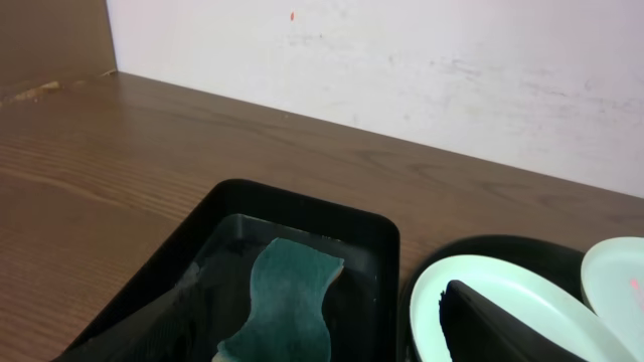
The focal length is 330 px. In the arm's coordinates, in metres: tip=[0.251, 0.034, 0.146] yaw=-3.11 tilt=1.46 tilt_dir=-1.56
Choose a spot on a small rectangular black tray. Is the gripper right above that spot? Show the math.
Small rectangular black tray: at (249, 212)
Where the gripper would land: below the image
Error right in the image ≈ -0.054 m
Error up in the image ≈ 0.217 m
Image right, in the arm's axes = (cos(yaw), sin(yaw)) = (cos(-3.11), sin(-3.11)) = (-1.000, -0.032)
Image up, in the arm's axes = (-sin(yaw), cos(yaw)) = (0.032, -1.000)
Move = error right · image right + error up · image up = -0.054 · (-1.000, -0.032) + 0.217 · (0.032, -1.000) = (0.061, -0.215) m
Goal = tip + move = (0.251, 0.034) + (0.061, -0.215) = (0.312, -0.181) m
Length of the move = √(0.061² + (-0.215)²) = 0.223 m
Lined up (within 0.02 m)? 0.223 ≥ 0.02, so no
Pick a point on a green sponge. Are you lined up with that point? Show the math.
Green sponge: at (283, 335)
Where the gripper would land: below the image
Error right in the image ≈ -0.004 m
Error up in the image ≈ 0.066 m
Image right, in the arm's axes = (cos(yaw), sin(yaw)) = (cos(-3.11), sin(-3.11)) = (-1.000, -0.032)
Image up, in the arm's axes = (-sin(yaw), cos(yaw)) = (0.032, -1.000)
Move = error right · image right + error up · image up = -0.004 · (-1.000, -0.032) + 0.066 · (0.032, -1.000) = (0.006, -0.066) m
Goal = tip + move = (0.251, 0.034) + (0.006, -0.066) = (0.257, -0.032) m
Length of the move = √(0.006² + (-0.066)²) = 0.066 m
Lined up (within 0.02 m)? 0.066 ≥ 0.02, so no
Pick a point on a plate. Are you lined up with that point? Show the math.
Plate: at (533, 300)
Where the gripper would land: below the image
Error right in the image ≈ 0.229 m
Error up in the image ≈ 0.136 m
Image right, in the arm's axes = (cos(yaw), sin(yaw)) = (cos(-3.11), sin(-3.11)) = (-1.000, -0.032)
Image up, in the arm's axes = (-sin(yaw), cos(yaw)) = (0.032, -1.000)
Move = error right · image right + error up · image up = 0.229 · (-1.000, -0.032) + 0.136 · (0.032, -1.000) = (-0.225, -0.143) m
Goal = tip + move = (0.251, 0.034) + (-0.225, -0.143) = (0.026, -0.109) m
Length of the move = √((-0.225)² + (-0.143)²) = 0.267 m
Lined up (within 0.02 m)? 0.267 ≥ 0.02, so no
